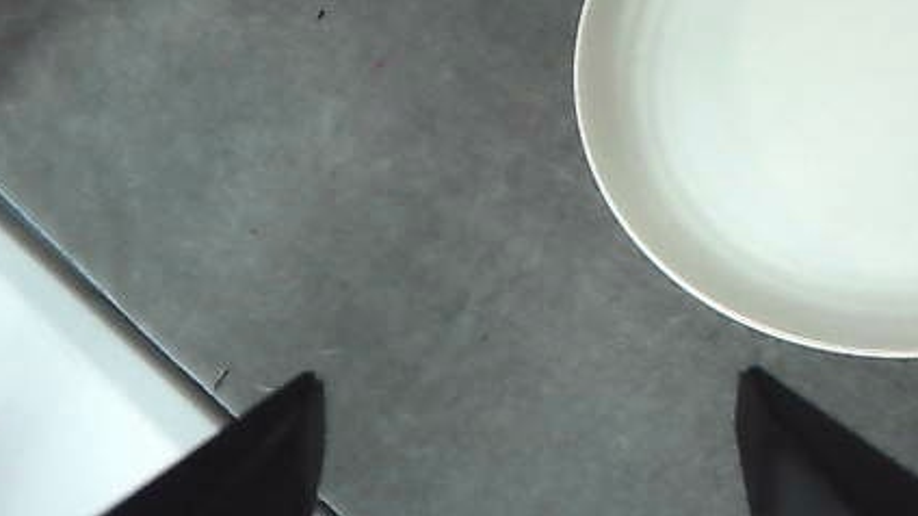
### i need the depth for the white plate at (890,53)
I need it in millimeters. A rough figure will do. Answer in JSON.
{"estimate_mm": 321}

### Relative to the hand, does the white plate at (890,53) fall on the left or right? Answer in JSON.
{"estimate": "right"}

